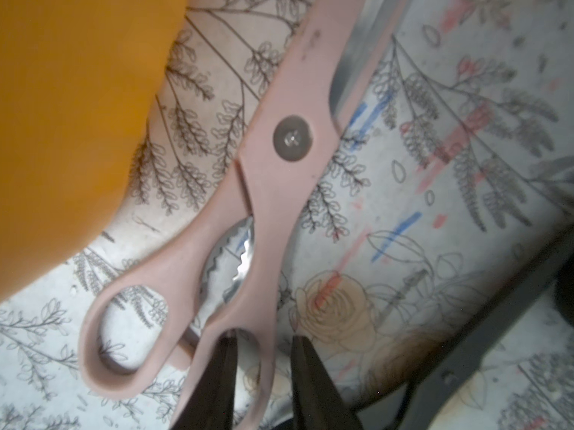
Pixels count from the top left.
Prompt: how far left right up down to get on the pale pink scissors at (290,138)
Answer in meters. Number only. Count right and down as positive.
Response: 0.007, -0.072

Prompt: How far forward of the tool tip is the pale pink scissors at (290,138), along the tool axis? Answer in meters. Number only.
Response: 0.008

